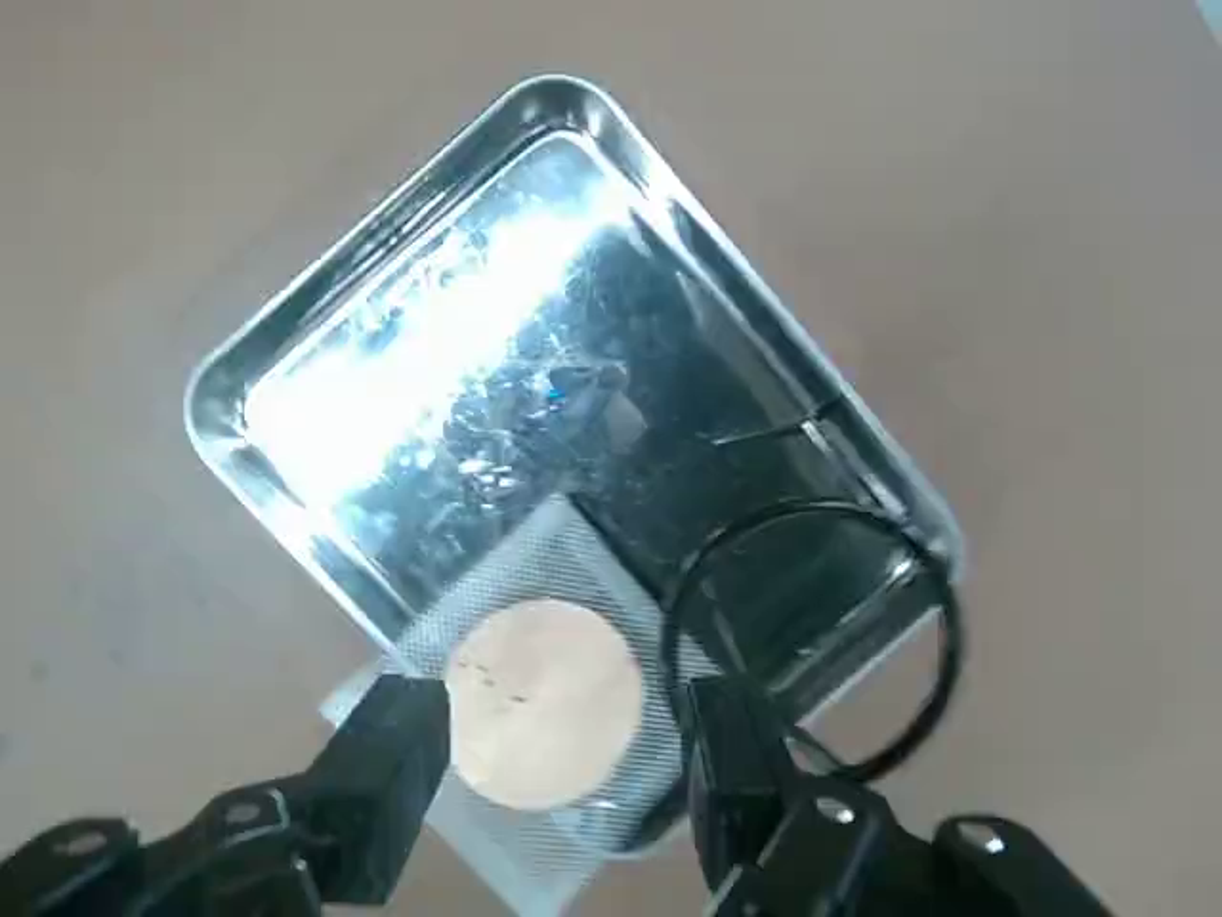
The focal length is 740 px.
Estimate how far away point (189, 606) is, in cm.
30.3
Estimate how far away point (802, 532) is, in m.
0.315
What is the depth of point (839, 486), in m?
0.314
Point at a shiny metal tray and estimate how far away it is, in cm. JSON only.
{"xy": [537, 325], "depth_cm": 30.0}
